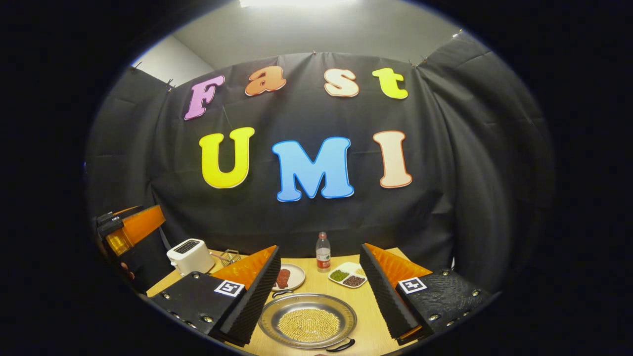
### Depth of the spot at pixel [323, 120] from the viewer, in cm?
Somewhere near 66.3 cm.

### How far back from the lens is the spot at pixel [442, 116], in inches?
23.4 in, roughly.

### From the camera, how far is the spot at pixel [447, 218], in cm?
Estimated at 57.3 cm.

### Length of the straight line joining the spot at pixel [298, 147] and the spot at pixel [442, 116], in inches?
I'd say 32.3 in.

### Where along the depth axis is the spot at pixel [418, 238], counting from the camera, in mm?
Maybe 653 mm.

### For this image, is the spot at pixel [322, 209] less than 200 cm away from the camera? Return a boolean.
true

